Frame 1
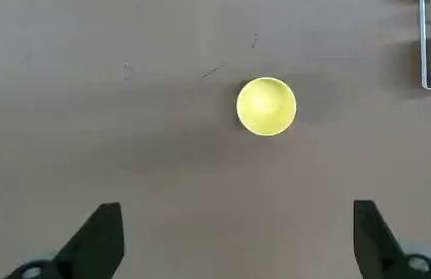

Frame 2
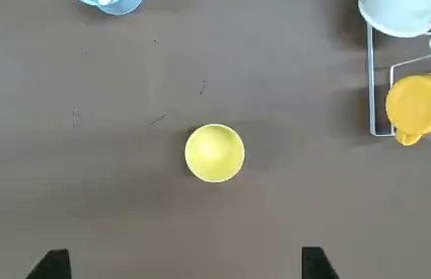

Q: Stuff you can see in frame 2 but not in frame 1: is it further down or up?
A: Up.
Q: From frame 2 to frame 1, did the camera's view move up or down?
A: Down.
